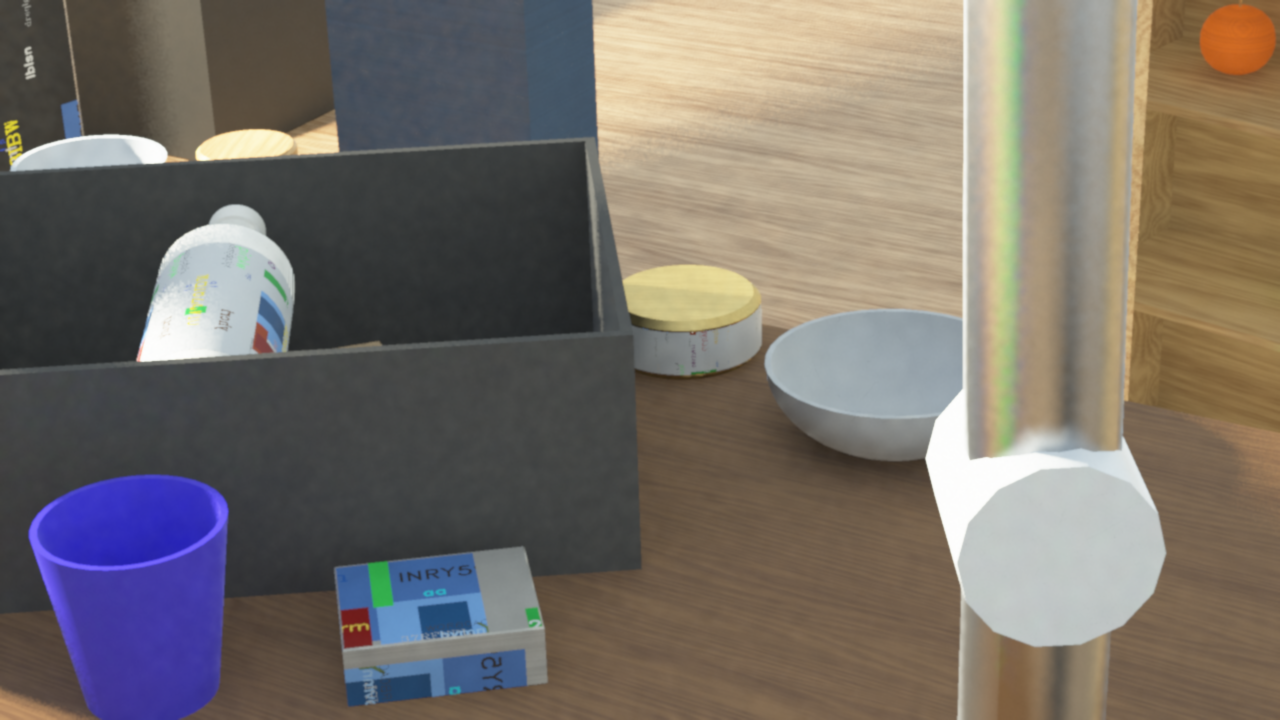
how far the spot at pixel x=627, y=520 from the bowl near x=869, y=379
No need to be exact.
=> 9 inches
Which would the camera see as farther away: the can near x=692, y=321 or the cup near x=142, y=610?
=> the can
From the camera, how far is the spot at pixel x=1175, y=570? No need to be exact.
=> 43 inches
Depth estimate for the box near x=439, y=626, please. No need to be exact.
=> 40 inches
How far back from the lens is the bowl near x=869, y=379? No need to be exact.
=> 49 inches
